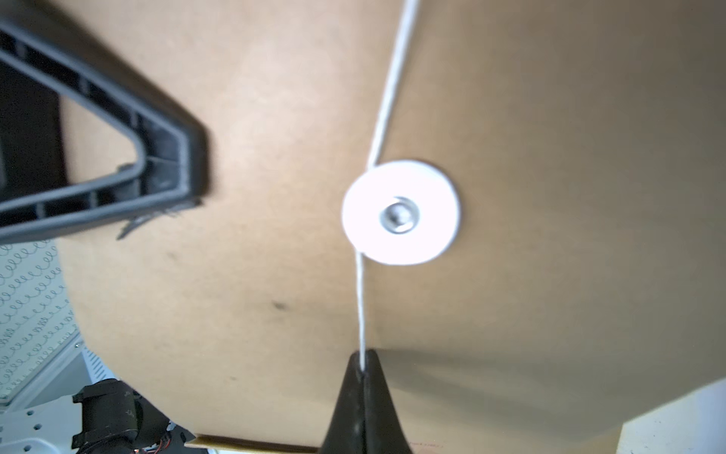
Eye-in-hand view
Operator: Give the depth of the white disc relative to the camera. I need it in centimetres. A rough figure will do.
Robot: 5cm
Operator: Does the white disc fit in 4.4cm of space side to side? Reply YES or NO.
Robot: YES
